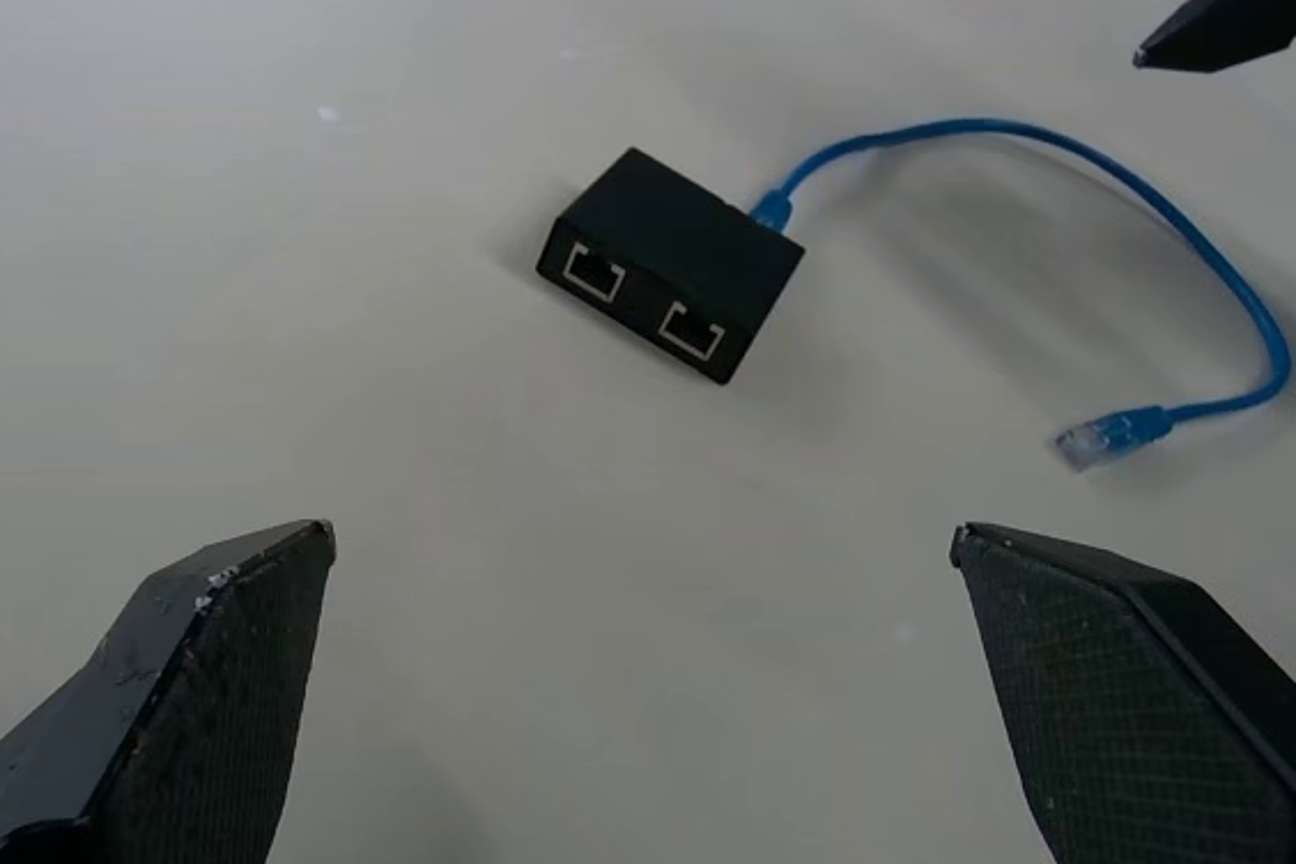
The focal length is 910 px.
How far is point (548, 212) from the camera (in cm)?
22.2
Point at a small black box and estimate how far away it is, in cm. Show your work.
Position in the image: (649, 249)
Edge pixels: (576, 203), (764, 317)
Span in the image = √((764 - 576)² + (317 - 203)²) = 220 px
Physical span ≈ 5.0 cm
Depth = focal length × physical span / span in the image = 910 × 5.0 / 220 = 20.7 cm
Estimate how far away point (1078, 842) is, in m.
0.077
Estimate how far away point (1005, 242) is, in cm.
27.6
